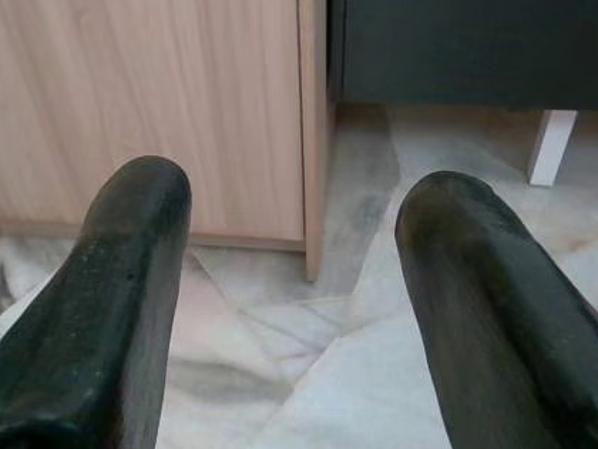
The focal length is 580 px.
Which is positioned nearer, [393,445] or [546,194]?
[393,445]

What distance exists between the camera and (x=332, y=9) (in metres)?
0.746

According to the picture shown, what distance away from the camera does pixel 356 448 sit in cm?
71.5

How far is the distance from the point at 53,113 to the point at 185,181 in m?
0.687

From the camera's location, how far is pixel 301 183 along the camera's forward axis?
0.751 m

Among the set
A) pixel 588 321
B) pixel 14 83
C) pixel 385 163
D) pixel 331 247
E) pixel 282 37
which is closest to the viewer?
pixel 588 321

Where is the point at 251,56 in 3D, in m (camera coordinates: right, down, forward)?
(-0.054, -0.187, 0.625)

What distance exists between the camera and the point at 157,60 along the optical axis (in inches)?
25.22

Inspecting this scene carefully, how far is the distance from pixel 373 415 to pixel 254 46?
1.545 feet

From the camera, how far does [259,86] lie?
25.66 inches

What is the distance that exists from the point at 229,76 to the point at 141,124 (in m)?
0.143

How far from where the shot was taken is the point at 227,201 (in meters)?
0.789

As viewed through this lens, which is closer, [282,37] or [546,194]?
[282,37]

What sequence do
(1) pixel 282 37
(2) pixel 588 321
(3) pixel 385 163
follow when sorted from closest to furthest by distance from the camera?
(2) pixel 588 321
(1) pixel 282 37
(3) pixel 385 163

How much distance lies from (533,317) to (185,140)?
685 millimetres

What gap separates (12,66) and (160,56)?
0.644 feet

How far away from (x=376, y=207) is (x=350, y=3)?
37.6 centimetres

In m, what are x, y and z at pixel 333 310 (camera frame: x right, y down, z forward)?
(0.048, 0.122, 0.856)

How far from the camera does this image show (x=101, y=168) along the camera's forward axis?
77.2cm

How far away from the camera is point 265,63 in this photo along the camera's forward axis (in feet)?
2.065

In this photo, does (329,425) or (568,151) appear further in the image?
(568,151)

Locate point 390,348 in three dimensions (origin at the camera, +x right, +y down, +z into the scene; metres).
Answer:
(0.122, 0.167, 0.811)

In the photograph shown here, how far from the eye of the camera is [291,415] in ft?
2.442
